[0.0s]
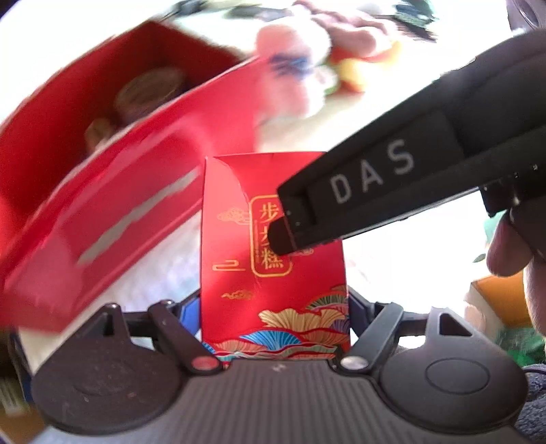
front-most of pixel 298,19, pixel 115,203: pixel 115,203
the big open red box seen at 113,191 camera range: 5.4 inches
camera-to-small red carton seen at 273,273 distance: 5.0 inches
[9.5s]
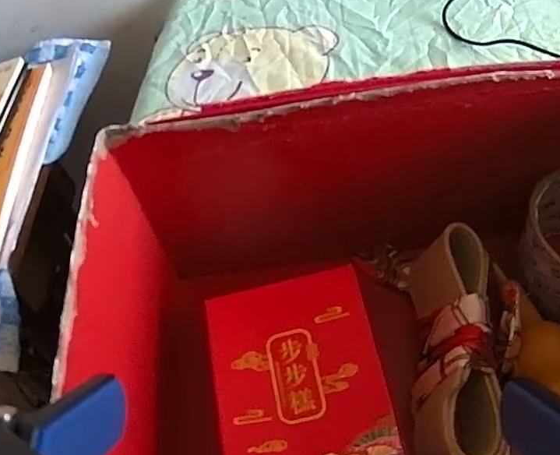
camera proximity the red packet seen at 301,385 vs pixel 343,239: the red packet seen at 301,385
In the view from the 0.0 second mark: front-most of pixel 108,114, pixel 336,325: pixel 336,325
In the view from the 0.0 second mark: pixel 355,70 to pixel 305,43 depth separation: 2.5 inches
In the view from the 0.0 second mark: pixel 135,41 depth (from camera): 7.9 inches
